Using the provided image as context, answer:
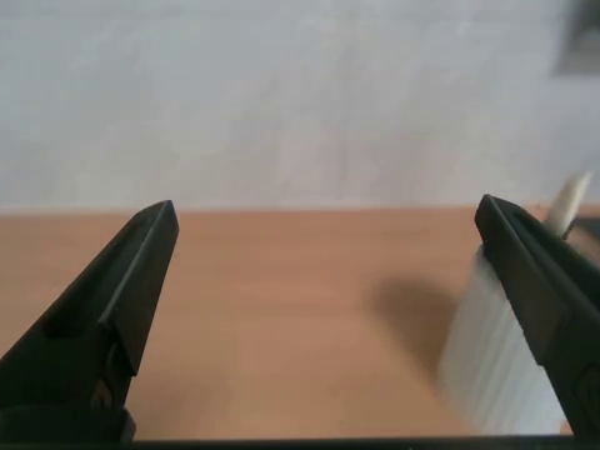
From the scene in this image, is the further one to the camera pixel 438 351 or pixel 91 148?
pixel 91 148

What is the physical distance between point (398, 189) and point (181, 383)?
64.4 centimetres

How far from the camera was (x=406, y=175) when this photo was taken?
3.061 ft

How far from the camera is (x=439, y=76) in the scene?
0.820m

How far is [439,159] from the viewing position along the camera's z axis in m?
0.920

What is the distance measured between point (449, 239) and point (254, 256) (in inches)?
15.65

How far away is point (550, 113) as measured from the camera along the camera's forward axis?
0.891 metres

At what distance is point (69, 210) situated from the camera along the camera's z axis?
853mm

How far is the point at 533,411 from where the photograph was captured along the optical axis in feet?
1.429

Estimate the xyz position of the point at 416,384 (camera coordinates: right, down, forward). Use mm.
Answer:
(152, 209, 529)

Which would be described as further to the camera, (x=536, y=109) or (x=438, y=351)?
(x=536, y=109)

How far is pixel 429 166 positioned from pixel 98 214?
2.393 ft

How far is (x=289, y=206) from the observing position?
0.913 meters

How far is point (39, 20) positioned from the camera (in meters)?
0.695

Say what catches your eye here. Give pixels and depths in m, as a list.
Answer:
- holder [500, 343]: 0.415 m

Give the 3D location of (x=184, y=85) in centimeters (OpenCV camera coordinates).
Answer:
(-22.2, -26.6, 77.7)

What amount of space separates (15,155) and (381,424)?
84.2 cm

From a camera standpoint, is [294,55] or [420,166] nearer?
[294,55]
